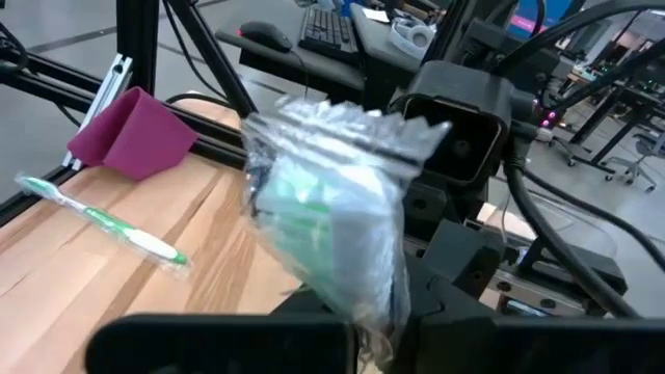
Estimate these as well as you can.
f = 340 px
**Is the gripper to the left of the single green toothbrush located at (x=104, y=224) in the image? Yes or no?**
no

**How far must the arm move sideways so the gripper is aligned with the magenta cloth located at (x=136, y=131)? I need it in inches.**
left: 9.5 inches

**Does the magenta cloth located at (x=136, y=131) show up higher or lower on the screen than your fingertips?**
higher

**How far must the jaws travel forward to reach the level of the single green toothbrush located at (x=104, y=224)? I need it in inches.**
roughly 8.6 inches

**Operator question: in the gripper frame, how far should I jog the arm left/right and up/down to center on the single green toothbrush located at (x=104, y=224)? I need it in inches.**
left: 9.8 inches, then down: 4.0 inches

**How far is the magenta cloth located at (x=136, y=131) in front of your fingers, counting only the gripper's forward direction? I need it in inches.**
roughly 11.7 inches

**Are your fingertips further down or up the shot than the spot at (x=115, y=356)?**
up

